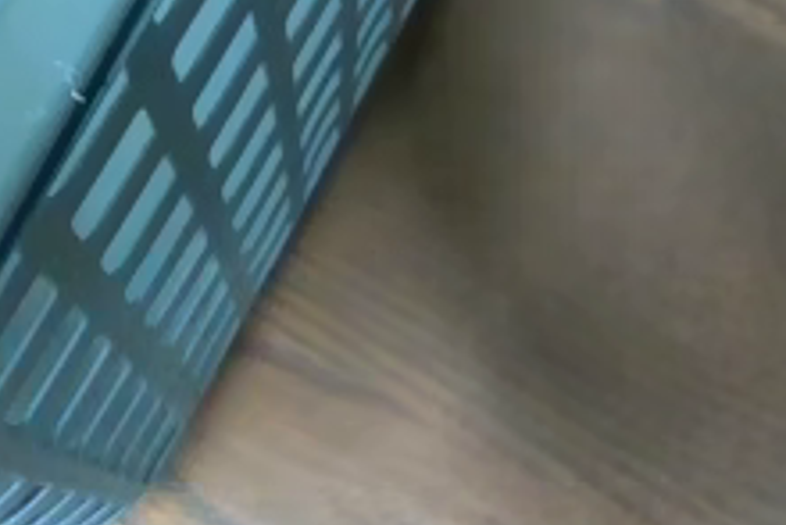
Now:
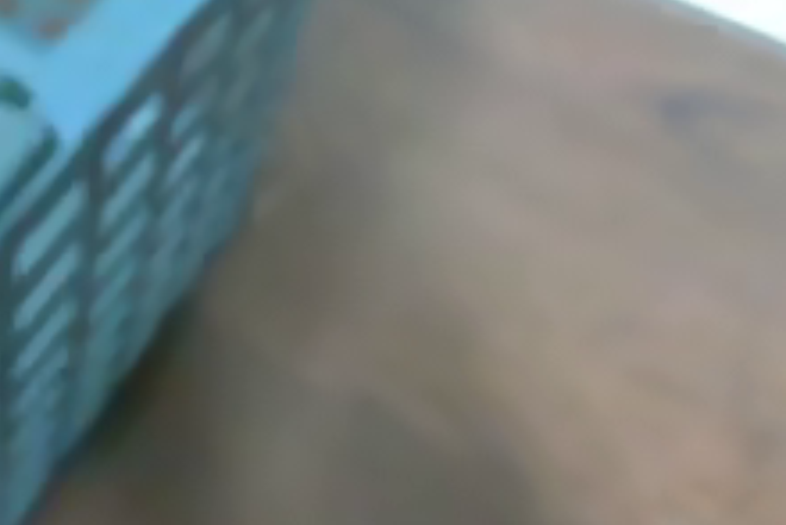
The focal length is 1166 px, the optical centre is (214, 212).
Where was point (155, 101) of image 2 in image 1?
out of view
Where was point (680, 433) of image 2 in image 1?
out of view
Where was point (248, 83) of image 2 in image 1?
out of view
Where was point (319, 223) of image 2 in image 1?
out of view
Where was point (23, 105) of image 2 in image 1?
out of view
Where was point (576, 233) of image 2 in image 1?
out of view
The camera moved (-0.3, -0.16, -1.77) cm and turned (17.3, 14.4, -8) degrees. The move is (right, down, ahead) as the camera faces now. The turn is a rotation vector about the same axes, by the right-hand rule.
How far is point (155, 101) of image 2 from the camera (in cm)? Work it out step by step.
Match in image 1: out of view, so can't triangulate
Estimated depth ≈ 27.7 cm
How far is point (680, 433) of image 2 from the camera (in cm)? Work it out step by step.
Match in image 1: out of view, so can't triangulate
Estimated depth ≈ 47.9 cm
